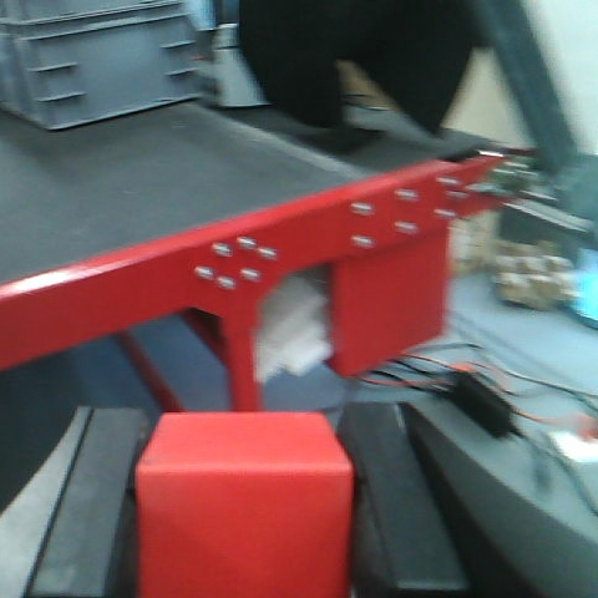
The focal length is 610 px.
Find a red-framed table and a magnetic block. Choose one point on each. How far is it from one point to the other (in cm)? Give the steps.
Red-framed table: at (89, 293), depth ≈ 78.8 cm
Magnetic block: at (243, 505), depth ≈ 9.5 cm
Gap across the image ≈ 18.7 cm
Depth gap = 78.8 - 9.5 = 69.3 cm
Distance = √(gap across the image² + depth gap²) = √(18.7² + 69.3²) = 71.8 cm
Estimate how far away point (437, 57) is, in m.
1.01
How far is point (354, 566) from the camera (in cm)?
9.4
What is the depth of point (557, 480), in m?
1.42
